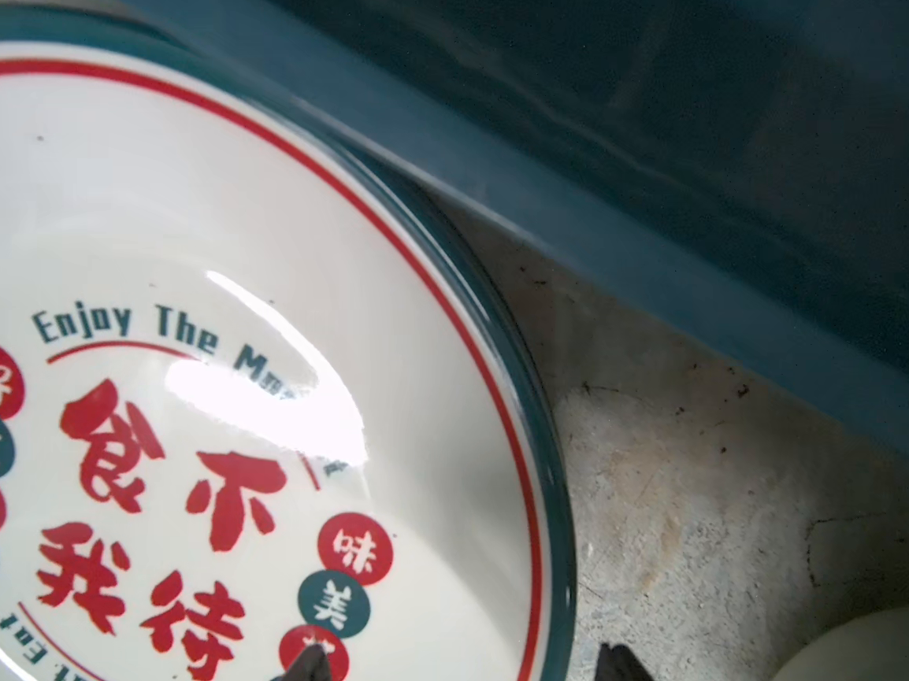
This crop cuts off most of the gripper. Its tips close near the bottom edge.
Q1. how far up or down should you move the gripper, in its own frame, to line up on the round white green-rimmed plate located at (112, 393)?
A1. 28 mm up.

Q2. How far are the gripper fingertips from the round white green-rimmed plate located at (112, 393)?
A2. 96 mm.

